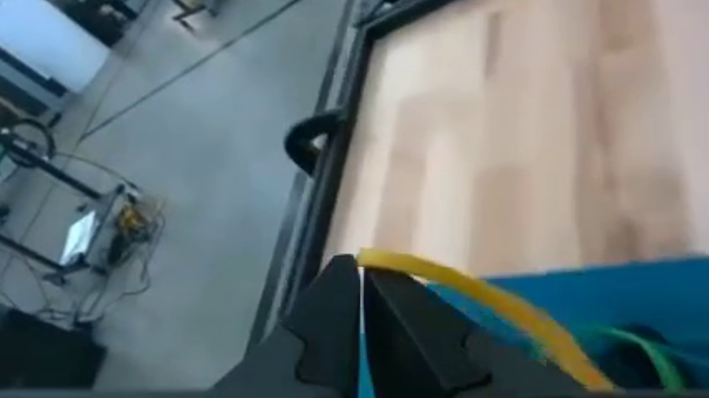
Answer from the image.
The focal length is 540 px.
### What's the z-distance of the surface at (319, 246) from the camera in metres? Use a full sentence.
Along the camera's viewing axis, the surface at (319, 246) is 0.473 metres out.

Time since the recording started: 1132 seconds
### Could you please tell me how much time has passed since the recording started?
1132 seconds

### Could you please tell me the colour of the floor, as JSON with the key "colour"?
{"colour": "grey"}

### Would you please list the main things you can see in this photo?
I can see a black gripper, a curved yellow strip, a wooden surface with a dark edge, something flat and blue, a green strand, and some equipment with cables on the floor.

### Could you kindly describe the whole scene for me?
The photo is a slightly blurry, tilted view past a gripper towards a work surface in an indoor space. The surface has a dark frame along its edge, and there are some colourful items near the gripper. Beyond the edge is a smooth floor with equipment and loose cables on it.

